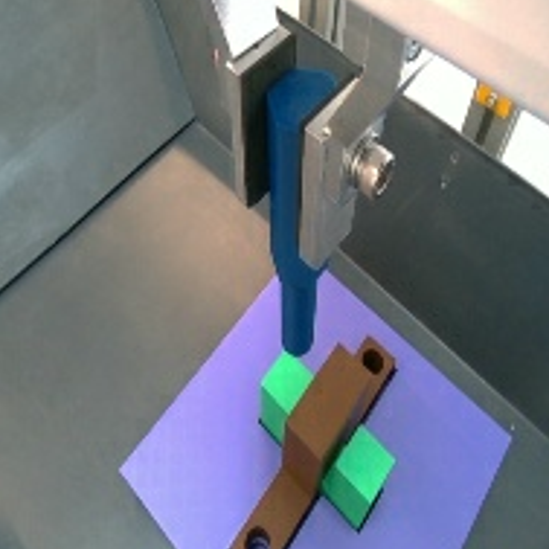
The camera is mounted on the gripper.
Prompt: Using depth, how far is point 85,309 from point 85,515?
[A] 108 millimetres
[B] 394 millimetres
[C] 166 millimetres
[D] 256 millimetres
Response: [C]

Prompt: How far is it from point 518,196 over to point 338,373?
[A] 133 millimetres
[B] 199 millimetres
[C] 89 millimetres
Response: [B]

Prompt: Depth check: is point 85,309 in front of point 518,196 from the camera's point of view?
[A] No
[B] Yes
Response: [A]

